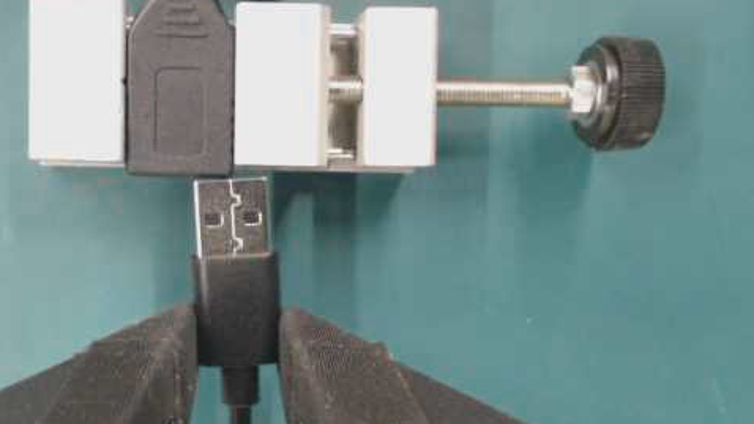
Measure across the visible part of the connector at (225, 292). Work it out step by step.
Actual size ≈ 1.3 cm
Edges: (195, 294), (279, 291)
Size in the image = √((279 − 195)² + (294 − 291)²) = 84 px
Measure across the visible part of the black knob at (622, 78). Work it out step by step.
Actual size ≈ 1.6 cm
Edges: (617, 148), (625, 38)
Size in the image = √((625 − 617)² + (148 − 38)²) = 110 px
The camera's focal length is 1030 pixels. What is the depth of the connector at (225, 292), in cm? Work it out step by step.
Depth = focal length × actual size / size in the image = 1030 × 1.3 / 84 = 15.9 cm
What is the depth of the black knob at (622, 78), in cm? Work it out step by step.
Depth = focal length × actual size / size in the image = 1030 × 1.6 / 110 = 15.0 cm
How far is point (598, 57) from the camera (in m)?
0.157
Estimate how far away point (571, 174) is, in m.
0.179
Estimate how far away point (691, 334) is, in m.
0.184
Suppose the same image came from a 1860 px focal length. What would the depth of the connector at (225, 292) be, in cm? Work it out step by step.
Depth = focal length × actual size / size in the image = 1860 × 1.3 / 84 = 28.8 cm
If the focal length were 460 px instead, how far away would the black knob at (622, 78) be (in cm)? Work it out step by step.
Depth = focal length × actual size / size in the image = 460 × 1.6 / 110 = 6.7 cm
